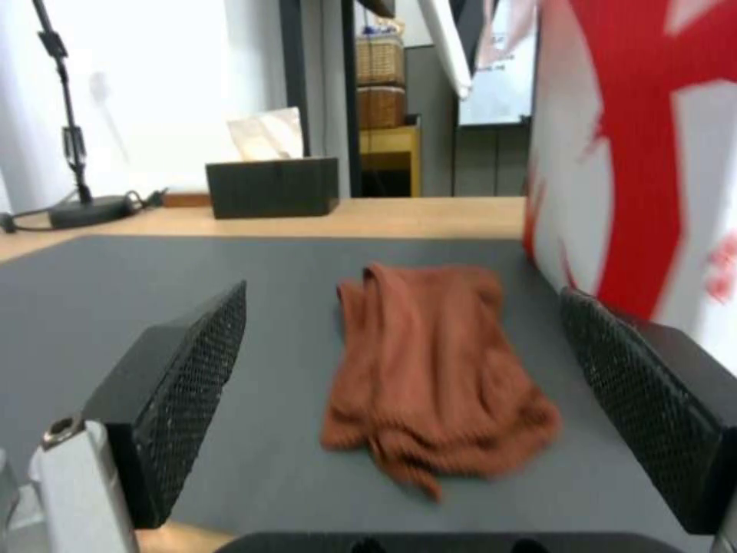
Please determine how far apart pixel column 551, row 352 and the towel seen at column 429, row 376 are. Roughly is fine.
0.11 m
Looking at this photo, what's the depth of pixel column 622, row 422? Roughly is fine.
0.09 m
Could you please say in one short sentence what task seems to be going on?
The gripper seems to be getting ready to grasp or handle the reddish-brown cloth.
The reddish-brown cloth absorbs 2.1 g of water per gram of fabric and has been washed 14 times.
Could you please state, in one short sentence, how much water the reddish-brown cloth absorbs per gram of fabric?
It absorbs 2.1 g of water per gram of fabric.
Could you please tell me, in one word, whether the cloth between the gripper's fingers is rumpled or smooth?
Rumpled
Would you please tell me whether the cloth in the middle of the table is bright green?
No, it isn't green.
